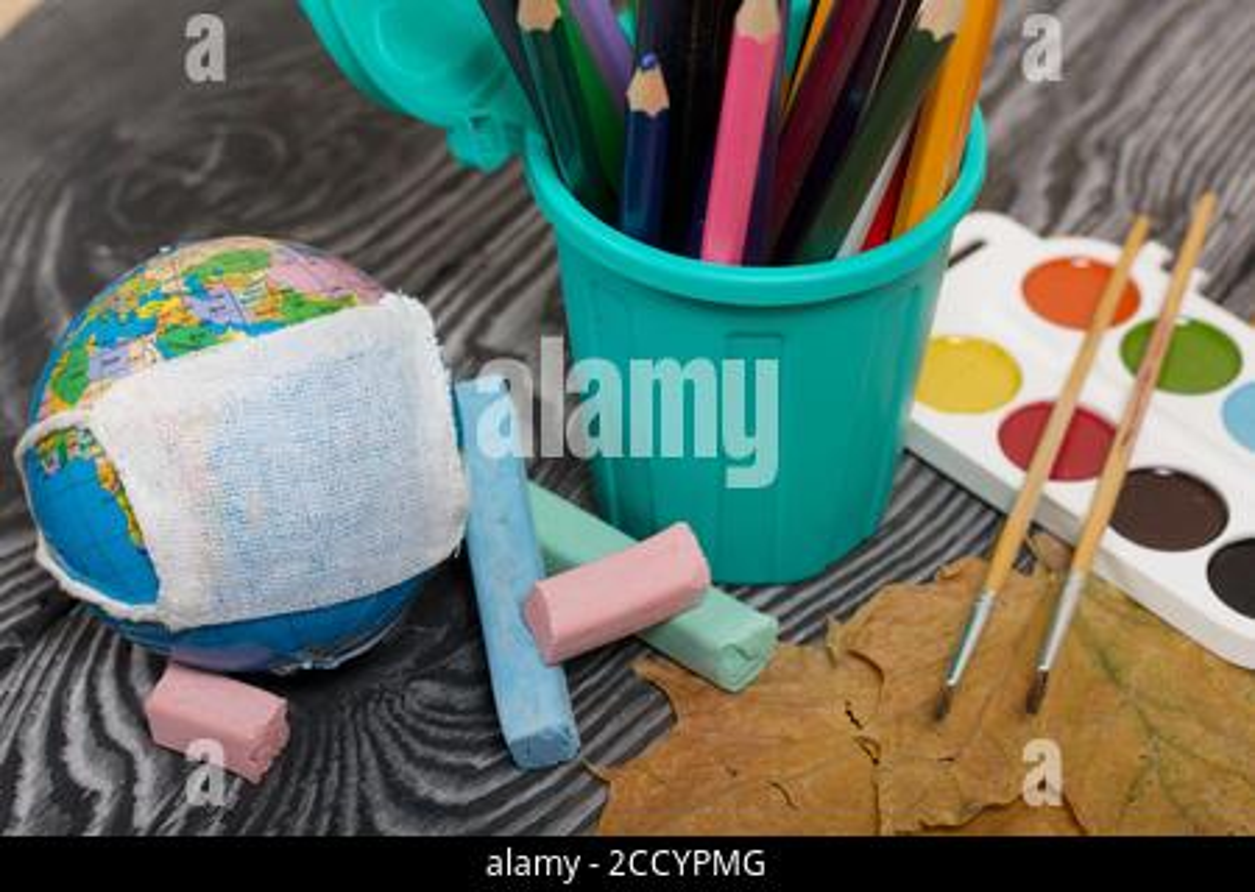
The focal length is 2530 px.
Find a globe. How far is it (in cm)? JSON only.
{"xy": [96, 489], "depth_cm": 37.1}
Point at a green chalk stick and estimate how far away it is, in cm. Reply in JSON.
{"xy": [681, 636], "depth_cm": 40.4}
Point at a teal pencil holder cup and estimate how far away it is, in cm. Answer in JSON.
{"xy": [759, 324], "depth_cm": 38.5}
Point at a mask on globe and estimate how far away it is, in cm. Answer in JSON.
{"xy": [280, 469], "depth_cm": 37.0}
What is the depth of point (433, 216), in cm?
49.4
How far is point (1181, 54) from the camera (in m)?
0.527
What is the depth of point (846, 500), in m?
0.419
